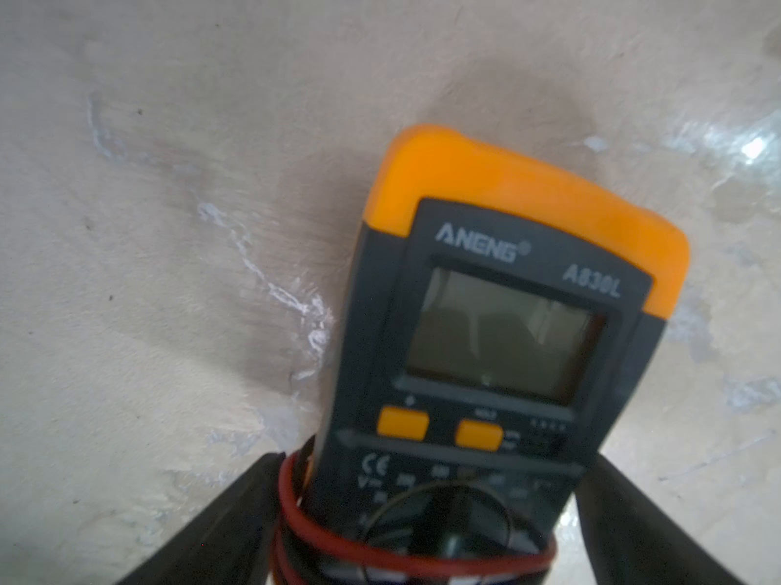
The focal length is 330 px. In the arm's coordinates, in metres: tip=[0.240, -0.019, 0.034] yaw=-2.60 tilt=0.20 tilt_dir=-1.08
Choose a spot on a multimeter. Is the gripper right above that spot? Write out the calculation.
Multimeter: at (516, 279)
Spot straight below the gripper: (434, 468)
Offset right in the image ≈ 0.016 m
Offset up in the image ≈ 0.058 m
Image right, in the arm's axes = (cos(yaw), sin(yaw)) = (cos(-2.60), sin(-2.60)) = (-0.857, -0.516)
Image up, in the arm's axes = (-sin(yaw), cos(yaw)) = (0.516, -0.857)
Move = offset right × image right + offset up × image up = 0.016 × (-0.857, -0.516) + 0.058 × (0.516, -0.857) = (0.016, -0.058) m
Target = tip + move = (0.240, -0.019) + (0.016, -0.058) = (0.256, -0.077) m
Length of the move = √(0.016² + (-0.058)²) = 0.060 m
Lined up (within 0.02 m)? 0.060 ≥ 0.02, so no
